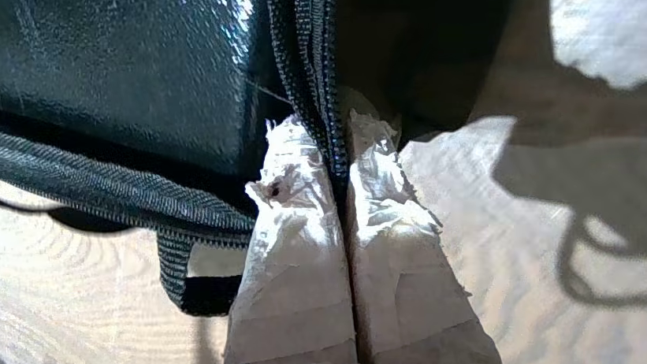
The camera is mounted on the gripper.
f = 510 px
point (537, 20) depth value: 22.5 cm
distance camera to point (574, 47): 22.2 cm
point (530, 57) camera distance: 23.1 cm
farther from lens, point (616, 51) or point (522, 228): point (522, 228)
range to point (567, 67): 22.6 cm
point (573, 269) range from camera: 25.6 cm
point (573, 269) / point (537, 20) distance: 12.1 cm
